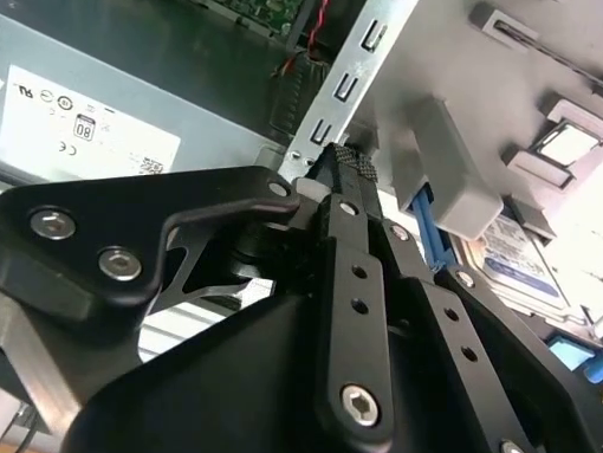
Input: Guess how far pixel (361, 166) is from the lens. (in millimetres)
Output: approx. 157 millimetres
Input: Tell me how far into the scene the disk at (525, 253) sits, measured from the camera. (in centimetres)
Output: approx. 33.1 centimetres
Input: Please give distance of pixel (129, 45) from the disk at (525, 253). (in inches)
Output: approx. 11.3 inches
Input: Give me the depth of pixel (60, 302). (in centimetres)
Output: approx. 6.8 centimetres
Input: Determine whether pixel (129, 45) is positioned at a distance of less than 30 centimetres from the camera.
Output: yes
